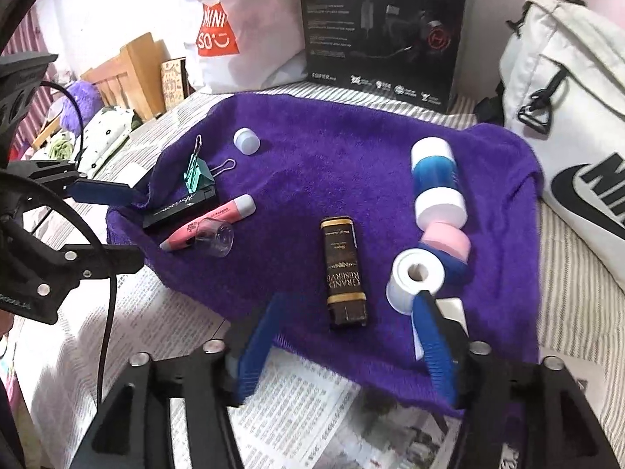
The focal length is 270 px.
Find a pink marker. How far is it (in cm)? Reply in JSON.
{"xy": [236, 210], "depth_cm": 19.6}
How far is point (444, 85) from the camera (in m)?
0.27
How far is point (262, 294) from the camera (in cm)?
16.7
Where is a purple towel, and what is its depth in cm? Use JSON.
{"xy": [325, 158], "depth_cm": 24.3}
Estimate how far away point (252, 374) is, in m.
0.07
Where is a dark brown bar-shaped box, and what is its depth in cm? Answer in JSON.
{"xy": [345, 294], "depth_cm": 15.5}
